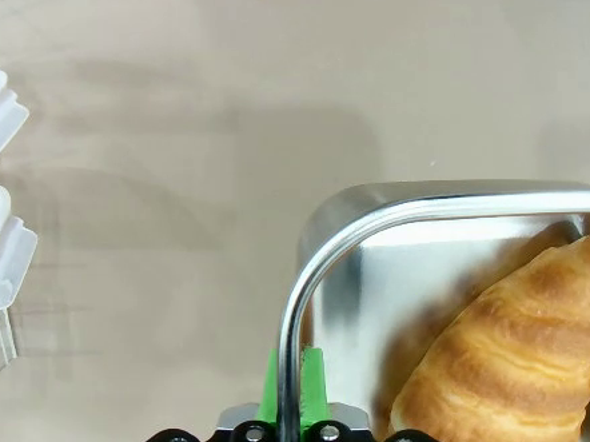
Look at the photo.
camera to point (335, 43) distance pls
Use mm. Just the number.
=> 316
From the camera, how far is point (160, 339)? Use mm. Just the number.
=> 350
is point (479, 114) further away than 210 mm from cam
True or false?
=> True
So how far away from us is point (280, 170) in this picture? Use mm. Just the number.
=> 331
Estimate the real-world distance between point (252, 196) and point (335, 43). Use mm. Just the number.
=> 120
